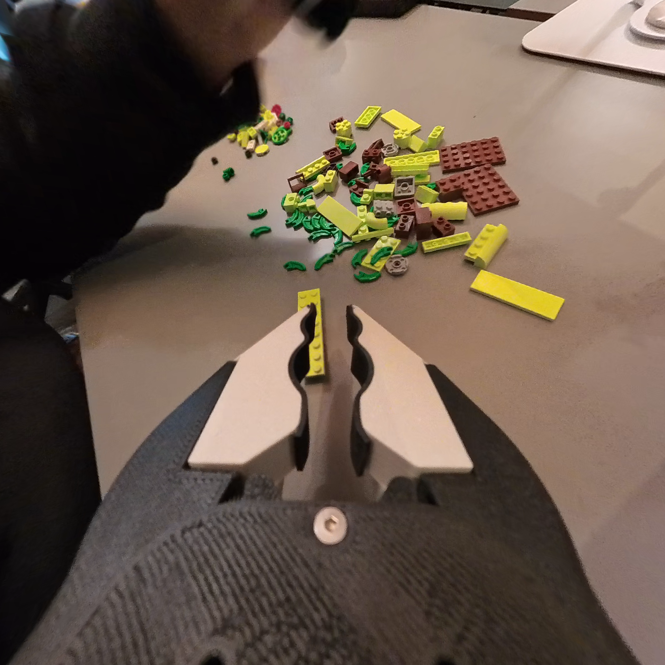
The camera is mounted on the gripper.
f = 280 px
Q1. Find the depth of pixel (x=223, y=130).
A1. The camera is 19.7 centimetres from pixel (x=223, y=130).

Q2. Range to pixel (x=618, y=601)?
A2. I'd estimate 10.7 centimetres.

Q3. How far is pixel (x=574, y=510) from me, looking through this camera?
A3. Roughly 12.2 centimetres.

Q4. How far away does pixel (x=46, y=523) sit from the point where this was shot?
A4. Its depth is about 15.6 centimetres.

